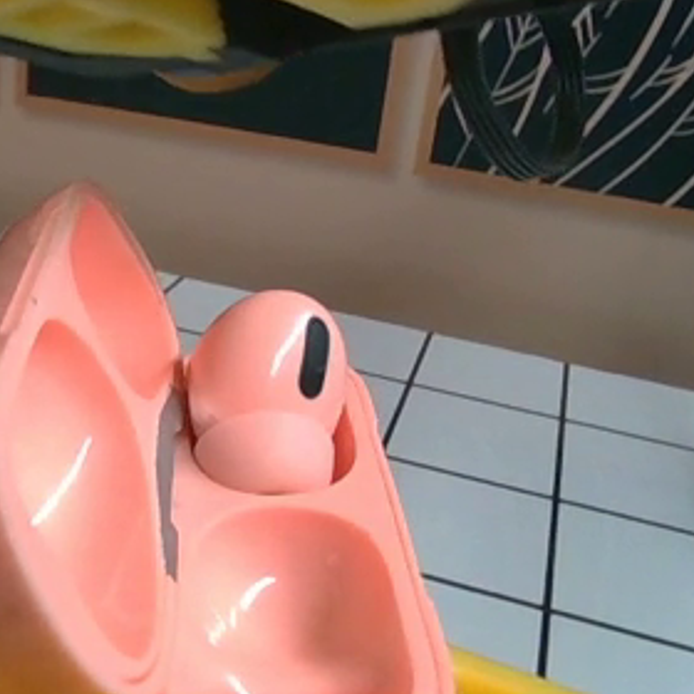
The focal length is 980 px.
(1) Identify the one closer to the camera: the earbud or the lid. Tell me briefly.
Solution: The nearer one is the lid.
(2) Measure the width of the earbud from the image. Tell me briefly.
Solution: 0.6 inches
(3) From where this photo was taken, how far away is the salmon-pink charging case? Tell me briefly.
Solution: 2.8 inches from the camera.
